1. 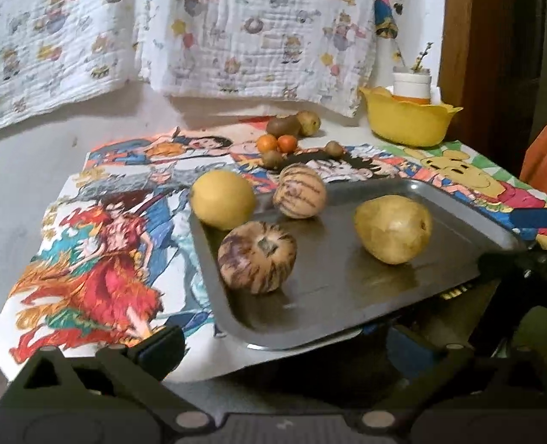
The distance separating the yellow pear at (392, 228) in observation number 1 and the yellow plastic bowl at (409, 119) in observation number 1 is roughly 40.8 centimetres.
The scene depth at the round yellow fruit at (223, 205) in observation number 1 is 27.3 centimetres.
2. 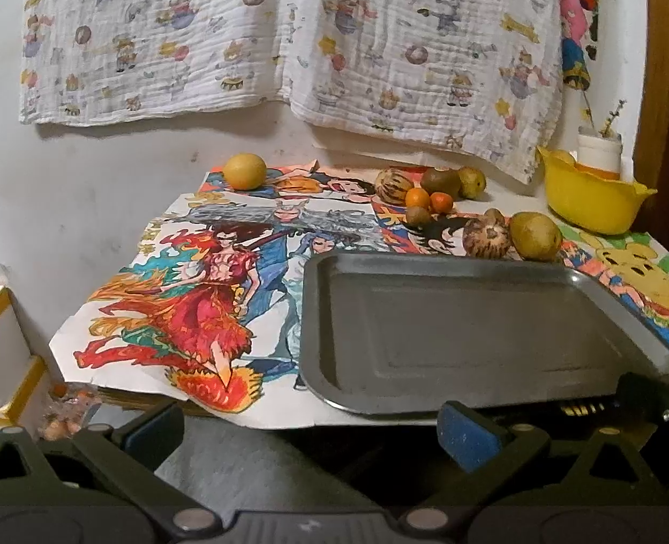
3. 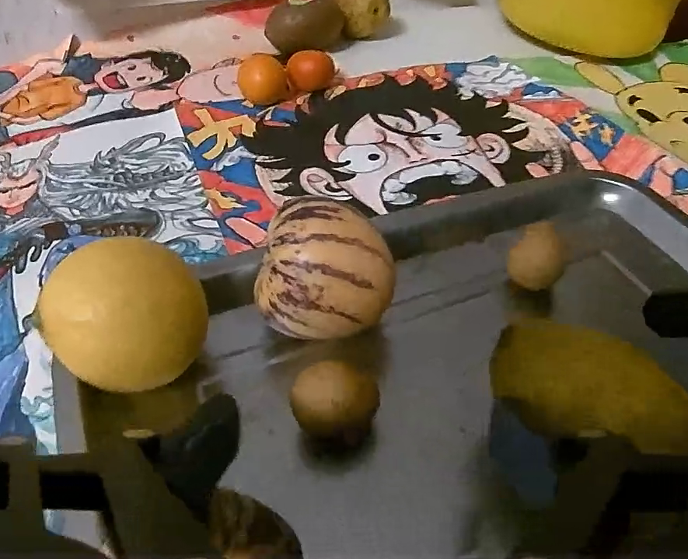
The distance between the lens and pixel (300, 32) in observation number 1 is 54.4 centimetres.
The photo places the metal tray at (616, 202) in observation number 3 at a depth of 29.1 centimetres.
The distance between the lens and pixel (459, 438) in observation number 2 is 11.1 centimetres.
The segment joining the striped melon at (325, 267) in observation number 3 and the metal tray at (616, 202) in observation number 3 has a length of 18.7 centimetres.
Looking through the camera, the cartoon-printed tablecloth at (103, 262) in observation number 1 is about 25.1 centimetres away.
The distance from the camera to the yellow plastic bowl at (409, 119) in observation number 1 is 54.3 centimetres.
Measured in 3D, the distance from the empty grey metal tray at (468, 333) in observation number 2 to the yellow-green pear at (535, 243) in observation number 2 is 18.8 centimetres.
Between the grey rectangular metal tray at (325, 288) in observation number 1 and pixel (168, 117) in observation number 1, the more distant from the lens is pixel (168, 117) in observation number 1.
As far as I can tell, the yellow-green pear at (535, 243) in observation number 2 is 40.3 centimetres from the camera.
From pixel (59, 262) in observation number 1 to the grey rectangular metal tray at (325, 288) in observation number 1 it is 24.1 centimetres.
